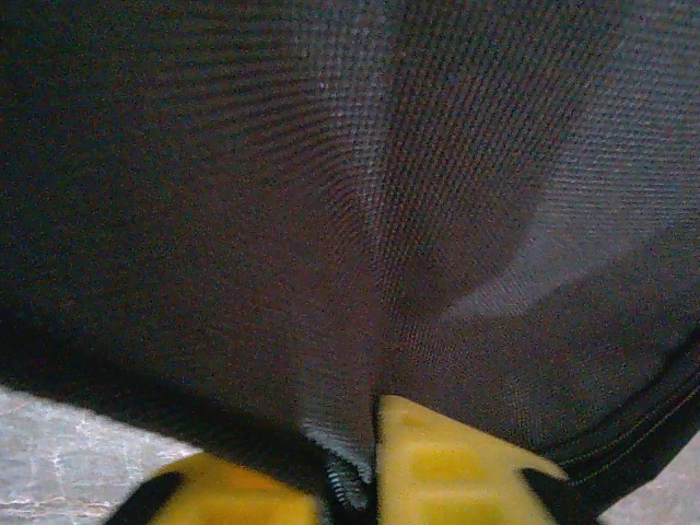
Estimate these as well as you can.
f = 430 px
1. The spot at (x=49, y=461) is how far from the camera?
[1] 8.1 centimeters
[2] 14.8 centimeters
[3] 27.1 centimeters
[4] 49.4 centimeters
[2]
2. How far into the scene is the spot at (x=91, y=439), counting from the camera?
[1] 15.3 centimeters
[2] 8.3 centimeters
[1]
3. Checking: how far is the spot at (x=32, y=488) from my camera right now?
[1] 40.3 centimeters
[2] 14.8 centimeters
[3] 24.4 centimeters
[2]
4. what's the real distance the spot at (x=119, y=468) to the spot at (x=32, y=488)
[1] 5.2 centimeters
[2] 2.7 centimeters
[2]
